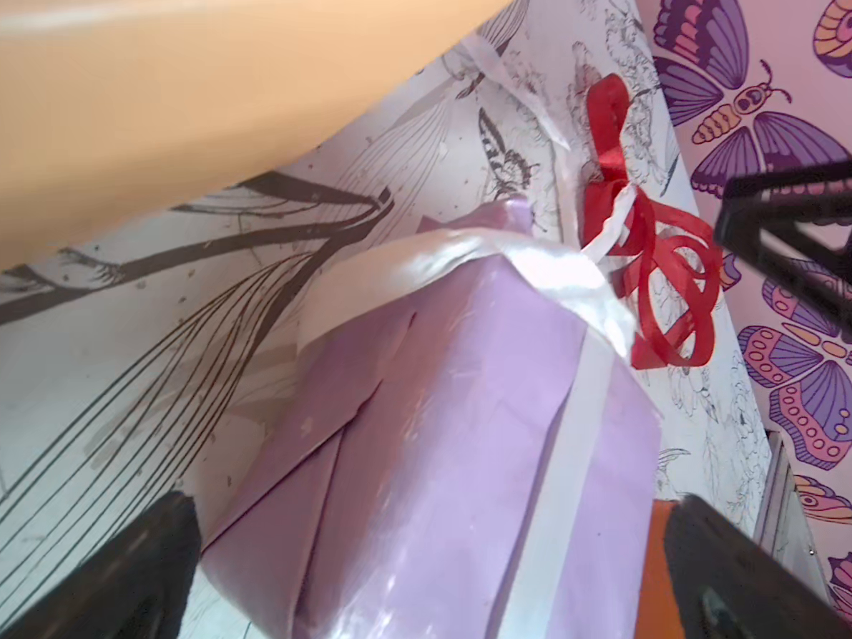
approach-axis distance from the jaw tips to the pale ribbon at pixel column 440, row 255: 7.1 centimeters
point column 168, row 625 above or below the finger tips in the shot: below
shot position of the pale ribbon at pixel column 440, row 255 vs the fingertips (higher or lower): higher
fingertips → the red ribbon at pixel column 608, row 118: 36.4 centimeters
